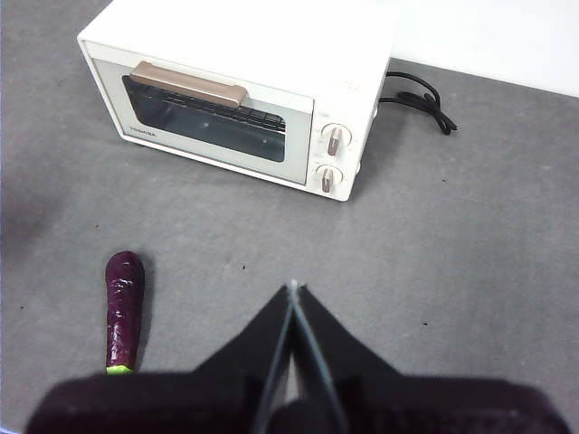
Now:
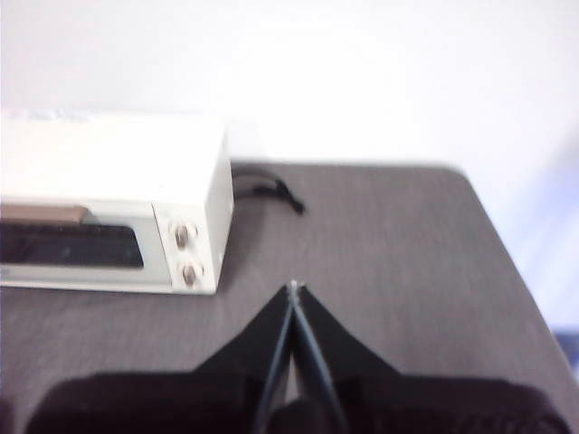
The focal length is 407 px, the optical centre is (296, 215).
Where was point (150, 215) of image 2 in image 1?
[308, 111]
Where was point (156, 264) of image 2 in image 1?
[297, 160]
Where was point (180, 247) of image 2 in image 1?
[330, 150]
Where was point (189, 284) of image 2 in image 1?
[326, 188]
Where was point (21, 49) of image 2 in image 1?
out of view
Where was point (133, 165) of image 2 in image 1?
[297, 46]
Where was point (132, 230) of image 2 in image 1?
[284, 121]
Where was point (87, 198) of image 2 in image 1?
[247, 79]
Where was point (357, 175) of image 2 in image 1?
[522, 99]
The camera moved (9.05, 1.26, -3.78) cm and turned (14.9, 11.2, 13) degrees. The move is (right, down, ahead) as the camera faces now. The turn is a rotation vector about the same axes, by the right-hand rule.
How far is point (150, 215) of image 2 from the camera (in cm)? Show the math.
Match in image 1: (308, 111)
Lens distortion: small
Without the rotation = (308, 111) rotated by (-14.9, -11.2, -13) degrees = (217, 227)
Disparity in x = 217 - 150 = 67 px
Pixels from centre = 217 - 296 = -79 px
Depth = (focal length * move right - pixels from centre * move ahead) / disparity = (407 * 9.05 - (-79) * (-3.78)) / 67 = (3683.35 - 298.62) / 67 = 3384.73 / 67 = 50.5 cm
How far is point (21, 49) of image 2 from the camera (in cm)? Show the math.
Match in image 1: out of view, so can't triangulate
Depth by eye ~ 75.2 cm
